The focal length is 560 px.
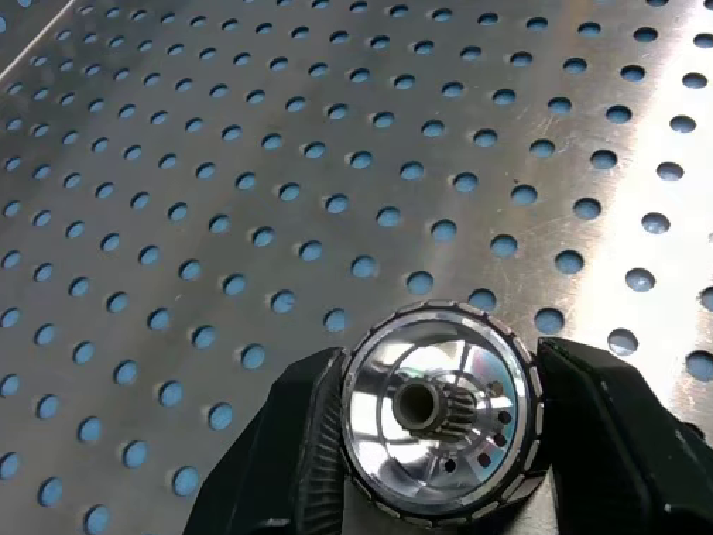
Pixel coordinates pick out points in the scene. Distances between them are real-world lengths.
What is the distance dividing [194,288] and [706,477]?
0.133 metres

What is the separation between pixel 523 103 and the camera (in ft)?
0.537

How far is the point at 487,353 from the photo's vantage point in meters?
0.100

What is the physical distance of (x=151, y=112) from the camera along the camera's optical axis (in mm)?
207

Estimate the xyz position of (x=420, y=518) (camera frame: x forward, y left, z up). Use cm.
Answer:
(8.7, -1.0, -4.1)

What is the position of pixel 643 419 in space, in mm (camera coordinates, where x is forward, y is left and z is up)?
(69, -37, -20)

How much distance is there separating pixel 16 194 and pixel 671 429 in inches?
8.49

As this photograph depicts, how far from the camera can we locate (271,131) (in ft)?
0.605

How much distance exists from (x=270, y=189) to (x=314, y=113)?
0.032 meters

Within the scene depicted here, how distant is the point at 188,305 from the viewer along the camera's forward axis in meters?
0.157

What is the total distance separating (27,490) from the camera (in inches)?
5.57

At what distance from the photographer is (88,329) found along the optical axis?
0.535 feet

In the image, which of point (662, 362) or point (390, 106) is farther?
point (390, 106)

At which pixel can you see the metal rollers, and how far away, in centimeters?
(441, 408), 8.8 centimeters

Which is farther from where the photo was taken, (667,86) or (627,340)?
(667,86)

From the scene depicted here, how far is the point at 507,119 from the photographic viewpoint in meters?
0.162

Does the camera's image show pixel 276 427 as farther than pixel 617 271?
No

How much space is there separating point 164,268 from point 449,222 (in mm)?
85
